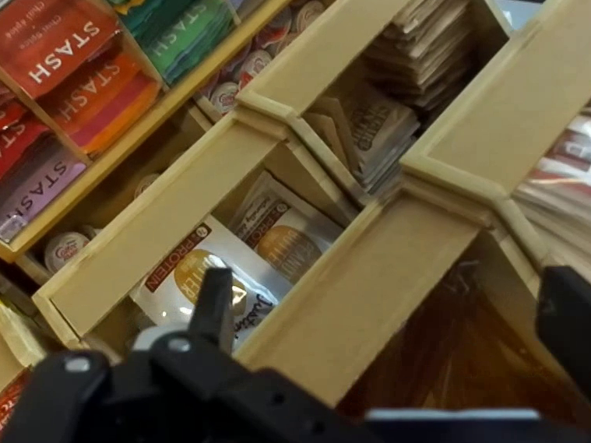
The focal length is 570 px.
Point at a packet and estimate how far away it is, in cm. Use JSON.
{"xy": [289, 232], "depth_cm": 34.9}
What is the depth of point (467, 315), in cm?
26.7
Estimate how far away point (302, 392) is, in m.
0.093
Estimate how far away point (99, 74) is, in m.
0.357
